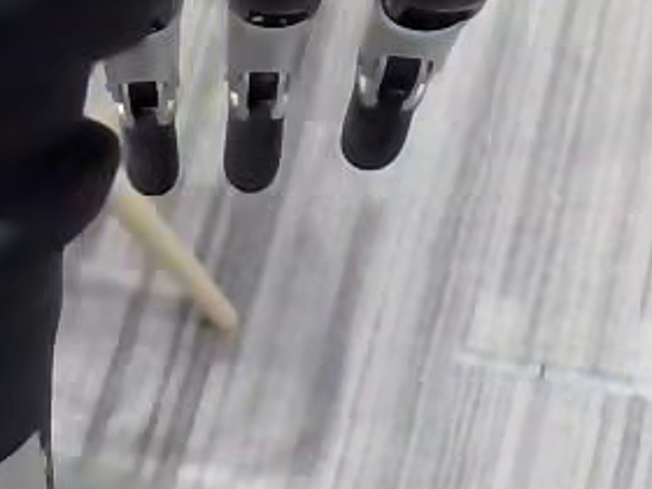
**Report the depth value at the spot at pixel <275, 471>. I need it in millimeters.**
Around 606 mm.

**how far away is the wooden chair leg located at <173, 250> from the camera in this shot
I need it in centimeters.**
Around 60.3 cm.

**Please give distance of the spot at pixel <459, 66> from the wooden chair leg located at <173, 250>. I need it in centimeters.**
Around 33.4 cm.

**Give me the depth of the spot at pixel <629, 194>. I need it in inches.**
Around 25.9 in.

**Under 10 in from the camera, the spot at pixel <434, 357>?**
No.

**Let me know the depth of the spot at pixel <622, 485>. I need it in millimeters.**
Around 566 mm.

